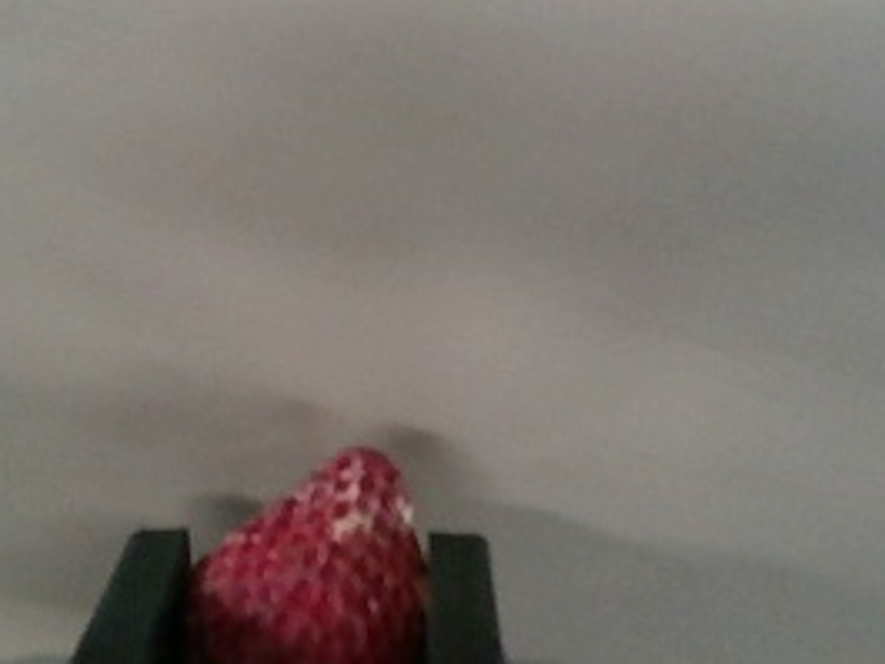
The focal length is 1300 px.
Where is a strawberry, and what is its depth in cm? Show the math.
Location: (315, 625)
Edges: (187, 631), (424, 618)
Span in the image = √((424 − 187)² + (631 − 618)²) = 237 px
True span ≈ 2.6 cm
Depth = focal length × true span / span in the image = 1300 × 2.6 / 237 = 14.3 cm
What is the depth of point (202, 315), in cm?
16.2
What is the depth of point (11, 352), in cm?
16.4
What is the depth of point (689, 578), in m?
0.169
